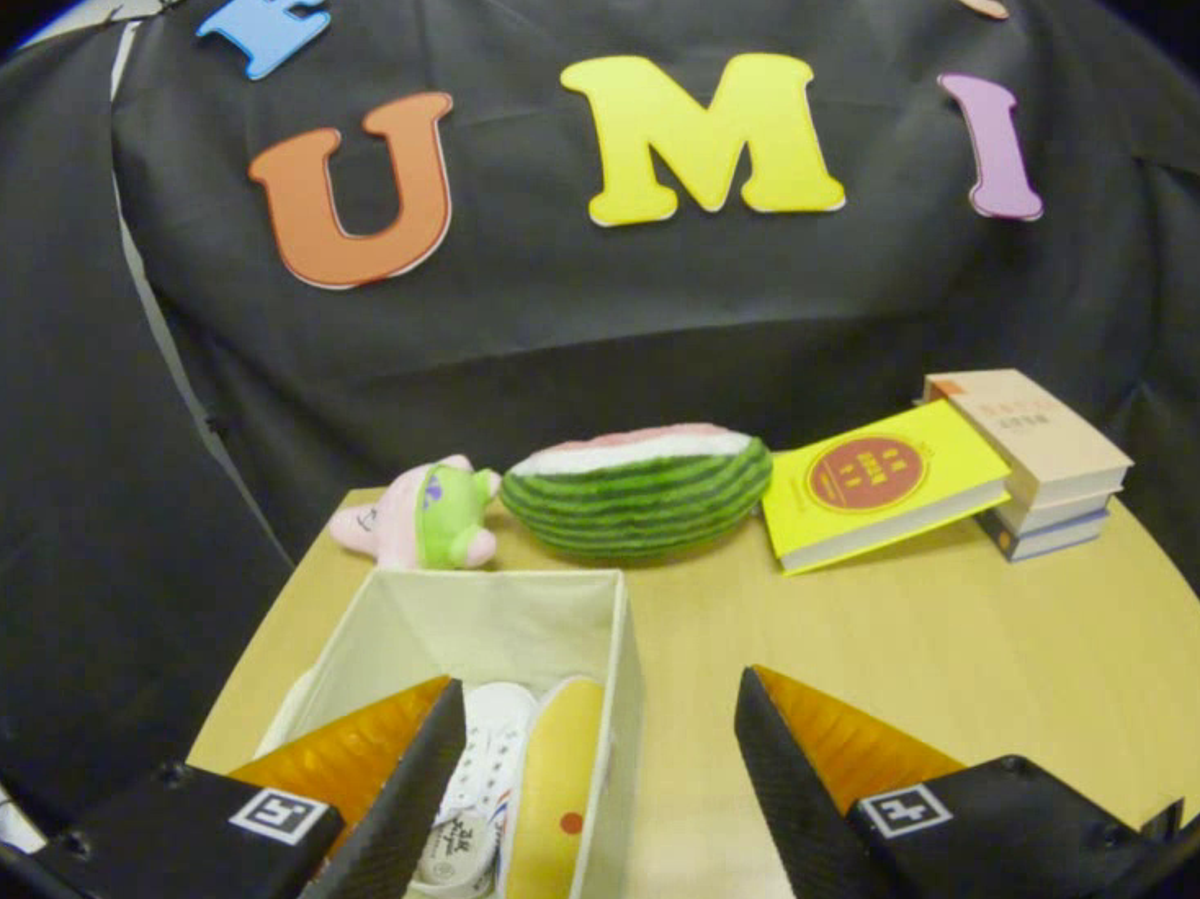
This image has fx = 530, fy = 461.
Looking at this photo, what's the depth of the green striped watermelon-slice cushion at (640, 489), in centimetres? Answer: 49.5
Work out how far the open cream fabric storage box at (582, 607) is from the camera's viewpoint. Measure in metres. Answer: 0.341
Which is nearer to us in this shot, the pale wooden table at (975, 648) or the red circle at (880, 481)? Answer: pale wooden table
